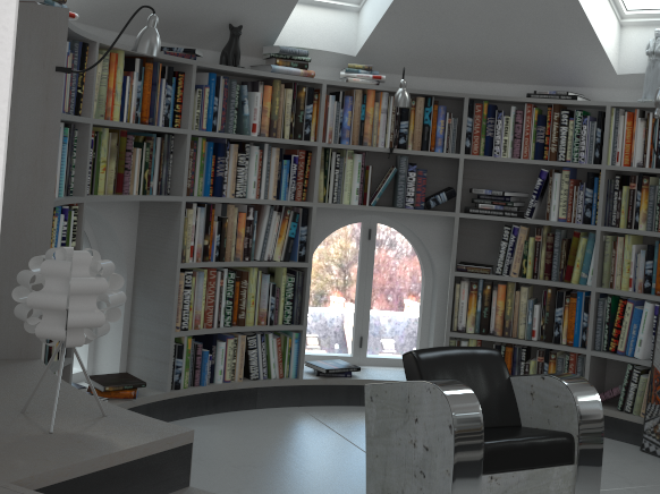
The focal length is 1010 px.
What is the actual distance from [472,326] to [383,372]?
0.70 metres

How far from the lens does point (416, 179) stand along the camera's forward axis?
6.45 m

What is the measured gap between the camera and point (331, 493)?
4806 millimetres

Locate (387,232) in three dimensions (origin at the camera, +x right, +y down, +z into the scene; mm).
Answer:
(1917, -479, 33598)

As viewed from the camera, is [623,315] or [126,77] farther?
[623,315]

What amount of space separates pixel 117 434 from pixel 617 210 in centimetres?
397

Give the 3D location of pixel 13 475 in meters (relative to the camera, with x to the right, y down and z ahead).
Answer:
(-0.79, 0.57, 2.63)

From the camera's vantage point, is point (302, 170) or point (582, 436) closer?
point (582, 436)

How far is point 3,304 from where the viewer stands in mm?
3938

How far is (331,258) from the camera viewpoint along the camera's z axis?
33.0 m

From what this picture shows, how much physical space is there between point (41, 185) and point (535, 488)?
238 centimetres

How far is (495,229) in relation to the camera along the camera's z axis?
671 cm

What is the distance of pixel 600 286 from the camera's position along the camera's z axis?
622 cm

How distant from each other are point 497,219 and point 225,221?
5.70 ft

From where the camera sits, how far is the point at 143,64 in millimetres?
5418

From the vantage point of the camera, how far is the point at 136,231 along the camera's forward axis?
5937 millimetres

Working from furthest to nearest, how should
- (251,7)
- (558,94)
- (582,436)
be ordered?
(558,94) > (251,7) > (582,436)

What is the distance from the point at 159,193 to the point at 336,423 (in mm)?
1718

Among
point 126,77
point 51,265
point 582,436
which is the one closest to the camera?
point 51,265

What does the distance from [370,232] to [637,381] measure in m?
2.00

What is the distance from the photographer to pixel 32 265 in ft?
10.2

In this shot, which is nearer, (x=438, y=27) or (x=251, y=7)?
(x=251, y=7)

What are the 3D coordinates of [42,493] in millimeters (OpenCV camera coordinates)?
(-687, 588, 2514)
